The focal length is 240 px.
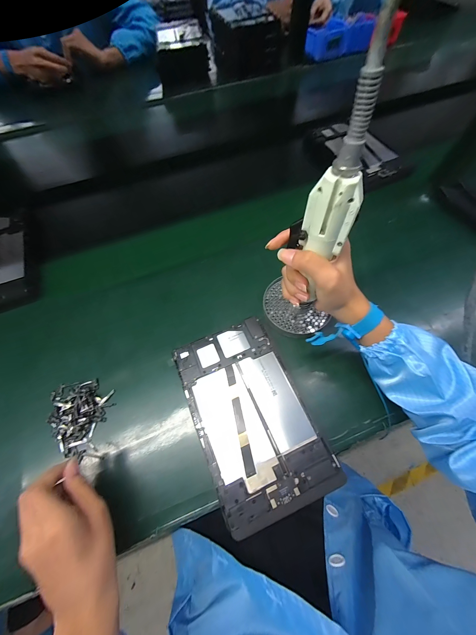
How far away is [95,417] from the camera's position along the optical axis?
348 mm

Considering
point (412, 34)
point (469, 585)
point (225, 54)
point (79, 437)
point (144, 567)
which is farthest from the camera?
point (412, 34)

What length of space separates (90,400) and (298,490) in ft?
1.041

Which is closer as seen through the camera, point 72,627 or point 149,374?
point 72,627

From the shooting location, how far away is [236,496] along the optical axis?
0.287 m

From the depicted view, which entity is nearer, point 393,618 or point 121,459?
point 393,618

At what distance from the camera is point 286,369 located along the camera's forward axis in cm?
35.7

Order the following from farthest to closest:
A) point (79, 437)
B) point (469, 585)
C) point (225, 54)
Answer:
point (225, 54), point (79, 437), point (469, 585)

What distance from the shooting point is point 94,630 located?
0.217m

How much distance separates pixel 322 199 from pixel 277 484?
321 mm

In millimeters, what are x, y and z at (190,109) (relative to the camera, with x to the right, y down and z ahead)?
(-173, -749, 849)

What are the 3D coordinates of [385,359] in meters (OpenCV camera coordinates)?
(0.180, 0.051, 0.287)

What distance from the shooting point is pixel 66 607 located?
0.214m

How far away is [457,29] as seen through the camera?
0.928m

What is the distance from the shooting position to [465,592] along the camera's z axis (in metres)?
0.199

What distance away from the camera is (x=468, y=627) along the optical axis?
0.180 meters

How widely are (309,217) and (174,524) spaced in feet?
1.266

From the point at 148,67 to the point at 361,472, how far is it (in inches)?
71.43

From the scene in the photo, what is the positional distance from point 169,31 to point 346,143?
107.3cm

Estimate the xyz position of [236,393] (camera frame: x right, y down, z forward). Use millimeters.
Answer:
(-3, 110, 343)

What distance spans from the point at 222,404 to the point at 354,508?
32.1 cm

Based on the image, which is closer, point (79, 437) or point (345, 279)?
point (345, 279)

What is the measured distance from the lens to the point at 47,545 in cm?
21.3
